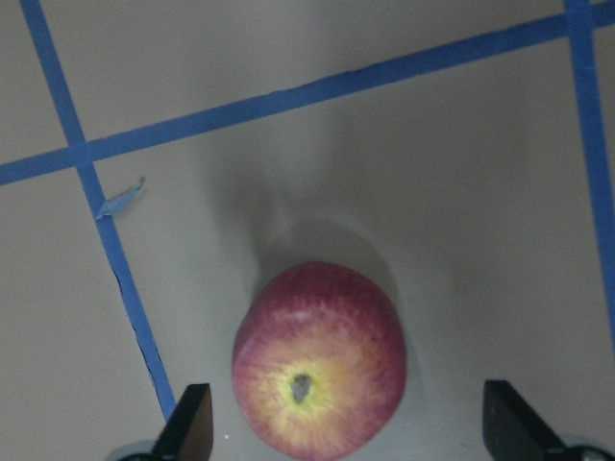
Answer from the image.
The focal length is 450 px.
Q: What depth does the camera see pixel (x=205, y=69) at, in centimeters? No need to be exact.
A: 20 cm.
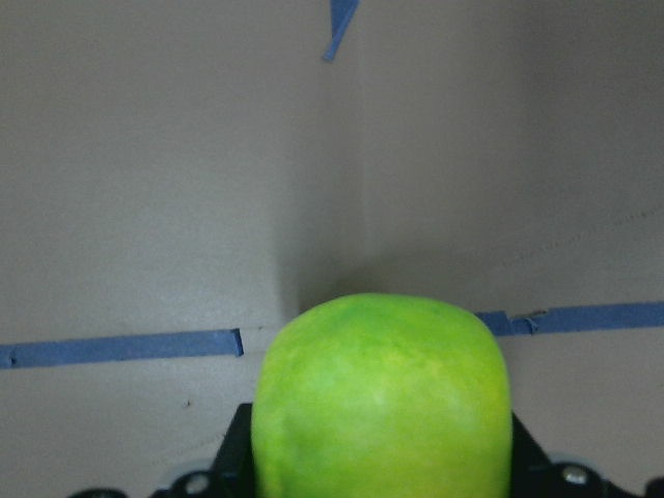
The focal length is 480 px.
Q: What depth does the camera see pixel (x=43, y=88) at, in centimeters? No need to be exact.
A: 17 cm.
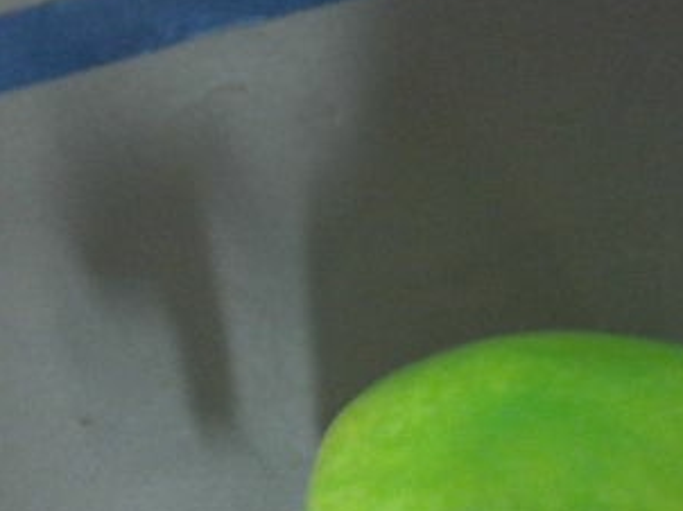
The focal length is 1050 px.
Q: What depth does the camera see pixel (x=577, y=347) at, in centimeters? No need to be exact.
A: 14 cm.
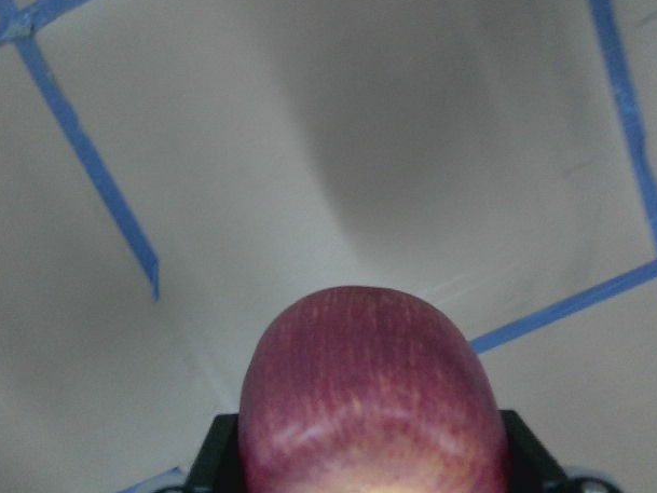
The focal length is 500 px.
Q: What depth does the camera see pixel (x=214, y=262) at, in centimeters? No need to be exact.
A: 25 cm.
